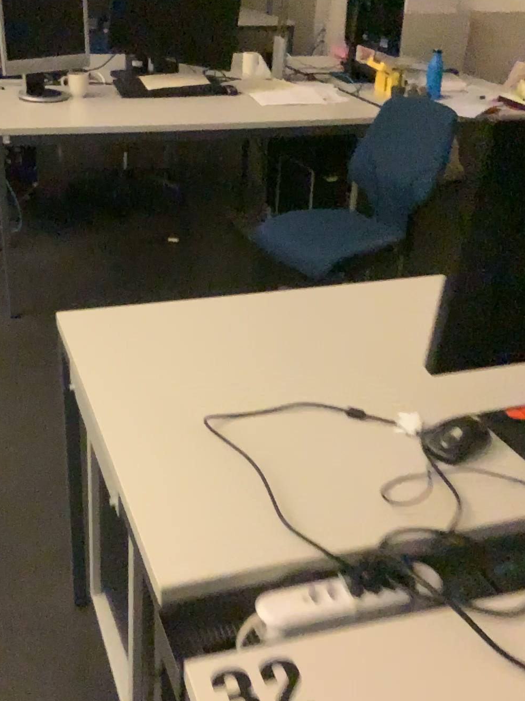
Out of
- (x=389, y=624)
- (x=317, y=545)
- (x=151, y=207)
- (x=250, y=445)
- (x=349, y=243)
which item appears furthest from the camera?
(x=151, y=207)

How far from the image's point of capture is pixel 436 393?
143 cm

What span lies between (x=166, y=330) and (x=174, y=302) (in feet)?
0.48

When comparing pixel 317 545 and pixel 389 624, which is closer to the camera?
pixel 389 624

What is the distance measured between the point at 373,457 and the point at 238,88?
9.43 feet

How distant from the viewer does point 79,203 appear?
446 cm

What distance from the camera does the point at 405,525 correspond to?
3.69ft

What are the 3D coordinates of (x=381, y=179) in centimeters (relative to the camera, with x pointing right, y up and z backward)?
(44, 64, -321)

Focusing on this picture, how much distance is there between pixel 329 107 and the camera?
3.60 meters

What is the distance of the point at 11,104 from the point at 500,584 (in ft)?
9.52

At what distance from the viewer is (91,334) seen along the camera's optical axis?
1.55 meters

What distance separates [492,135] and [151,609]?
2.32ft

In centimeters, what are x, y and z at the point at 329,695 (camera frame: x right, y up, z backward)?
(7, -35, -86)

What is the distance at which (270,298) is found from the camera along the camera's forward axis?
1737 millimetres

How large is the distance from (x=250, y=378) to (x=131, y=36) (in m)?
2.61

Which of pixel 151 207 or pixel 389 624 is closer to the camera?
pixel 389 624

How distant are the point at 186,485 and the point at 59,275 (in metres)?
2.70

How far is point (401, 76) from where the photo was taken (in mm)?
4150

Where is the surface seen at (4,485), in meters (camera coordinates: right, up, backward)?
(-0.71, -0.37, -2.31)

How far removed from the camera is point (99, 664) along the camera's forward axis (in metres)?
1.72

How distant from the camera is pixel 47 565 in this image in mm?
2050

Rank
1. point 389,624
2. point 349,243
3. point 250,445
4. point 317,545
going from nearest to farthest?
point 389,624, point 317,545, point 250,445, point 349,243

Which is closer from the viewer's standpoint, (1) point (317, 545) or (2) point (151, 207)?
(1) point (317, 545)
